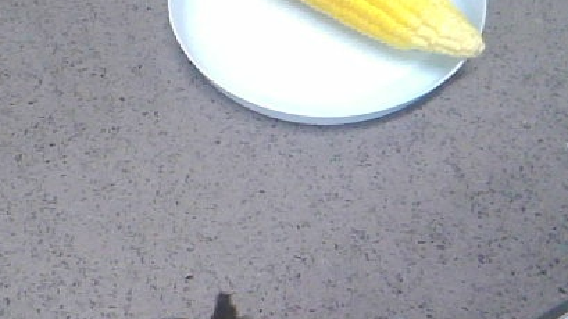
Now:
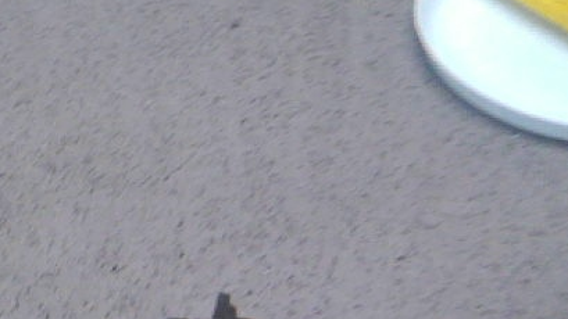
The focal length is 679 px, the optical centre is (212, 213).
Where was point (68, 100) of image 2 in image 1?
out of view
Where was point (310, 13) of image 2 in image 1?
[69, 17]
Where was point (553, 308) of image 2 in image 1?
[322, 298]
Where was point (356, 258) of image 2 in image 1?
[148, 287]
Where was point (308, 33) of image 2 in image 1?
[71, 42]
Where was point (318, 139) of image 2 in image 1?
[97, 164]
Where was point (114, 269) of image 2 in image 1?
out of view
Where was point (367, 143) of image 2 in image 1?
[144, 160]
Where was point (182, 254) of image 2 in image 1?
out of view
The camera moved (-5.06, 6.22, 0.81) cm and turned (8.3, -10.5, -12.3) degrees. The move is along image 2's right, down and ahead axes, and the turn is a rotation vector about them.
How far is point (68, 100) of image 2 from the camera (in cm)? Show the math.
Same point in image 1: out of view, so can't triangulate
Depth ~ 41.0 cm
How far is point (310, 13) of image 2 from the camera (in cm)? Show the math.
Same point in image 1: (69, 17)
Lens distortion: small
With the camera's turn undone = (69, 17) rotated by (-8.3, 10.5, 12.3) degrees = (230, 110)
Parallax in y = 110 - 13 = 97 px
Pixels from centre = 110 - 213 = -103 px
Depth = (focal length * move down - pixels from centre * move ahead) / parallax = (679 * 6.22 - (-103) * 0.81) / 97 = (4223.38 - (-83.43)) / 97 = 4306.81 / 97 = 44.4 cm
